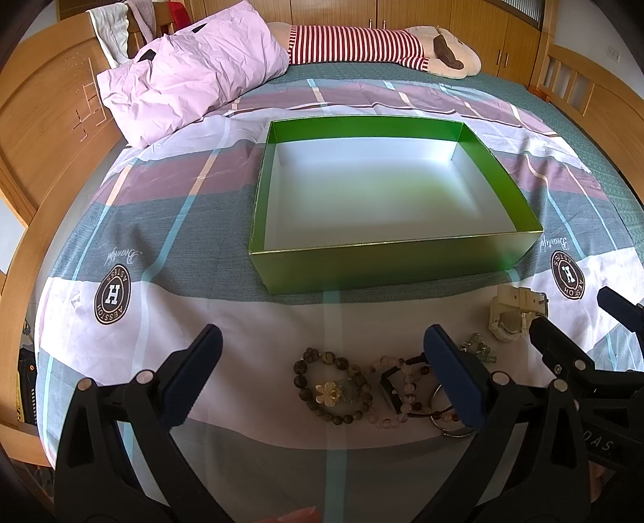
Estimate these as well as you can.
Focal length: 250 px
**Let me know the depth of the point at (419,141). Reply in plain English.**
31.0 cm, roughly.

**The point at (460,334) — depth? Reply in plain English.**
Approximately 19.9 cm.

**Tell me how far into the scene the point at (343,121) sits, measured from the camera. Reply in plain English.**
Estimated at 28.6 cm.

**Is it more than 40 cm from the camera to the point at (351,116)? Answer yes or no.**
No.

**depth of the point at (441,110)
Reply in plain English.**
About 46.2 cm from the camera.

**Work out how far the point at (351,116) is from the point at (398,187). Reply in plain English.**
Roughly 11.1 cm.

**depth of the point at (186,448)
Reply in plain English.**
14.6 cm, roughly.

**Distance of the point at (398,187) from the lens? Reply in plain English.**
About 30.6 cm.

